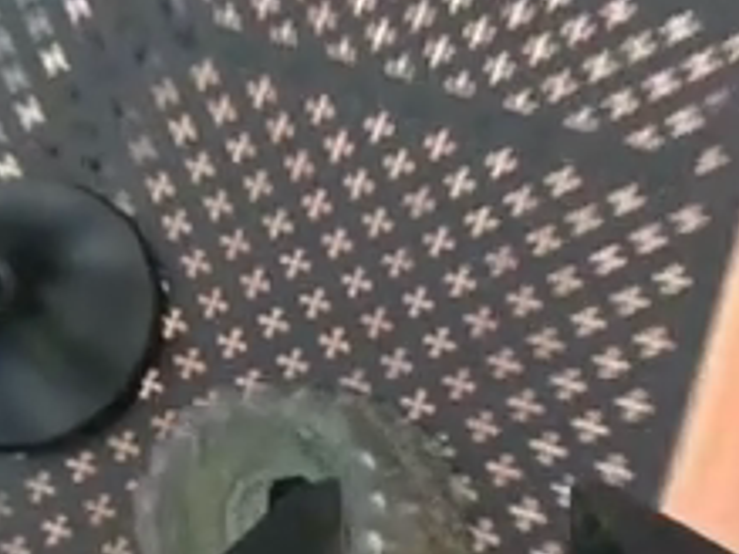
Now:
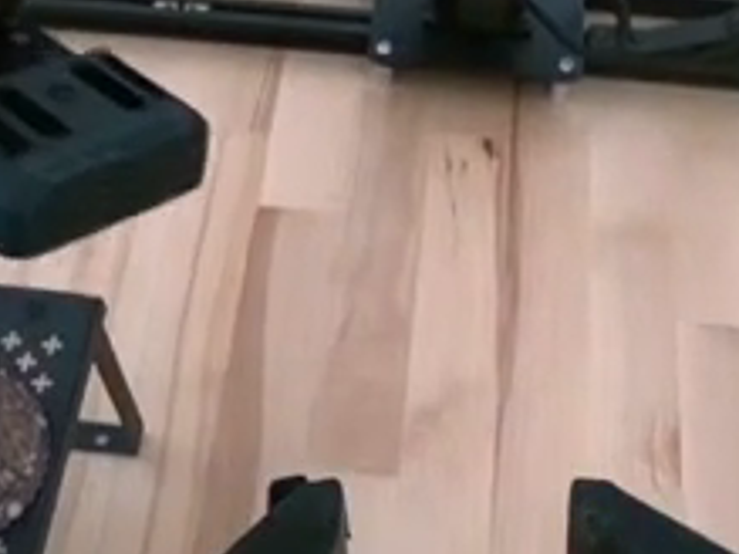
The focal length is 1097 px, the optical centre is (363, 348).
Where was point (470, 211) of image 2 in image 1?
out of view
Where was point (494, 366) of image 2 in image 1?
out of view
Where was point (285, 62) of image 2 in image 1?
out of view
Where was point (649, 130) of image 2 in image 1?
out of view
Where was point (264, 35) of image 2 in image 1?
out of view
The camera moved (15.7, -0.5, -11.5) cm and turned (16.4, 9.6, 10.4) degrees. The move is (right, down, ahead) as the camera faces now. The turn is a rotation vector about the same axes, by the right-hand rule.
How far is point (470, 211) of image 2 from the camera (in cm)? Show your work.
Same point in image 1: out of view, so can't triangulate
Estimated depth: about 61.1 cm
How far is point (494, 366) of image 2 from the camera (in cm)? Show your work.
Same point in image 1: out of view, so can't triangulate
Estimated depth: about 56.6 cm
